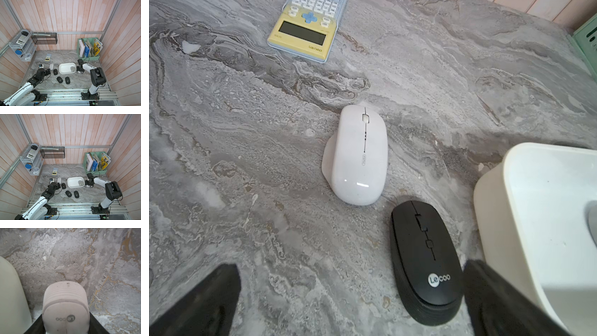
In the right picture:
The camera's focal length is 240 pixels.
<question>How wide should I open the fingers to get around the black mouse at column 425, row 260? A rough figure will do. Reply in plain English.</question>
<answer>Approximately 59 mm.</answer>
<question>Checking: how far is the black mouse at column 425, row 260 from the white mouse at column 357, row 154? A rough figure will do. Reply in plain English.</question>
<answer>My estimate is 106 mm.</answer>
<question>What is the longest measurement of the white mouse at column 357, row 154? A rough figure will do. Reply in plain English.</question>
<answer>close to 103 mm</answer>
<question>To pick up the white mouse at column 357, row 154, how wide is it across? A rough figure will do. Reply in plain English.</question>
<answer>Close to 70 mm.</answer>
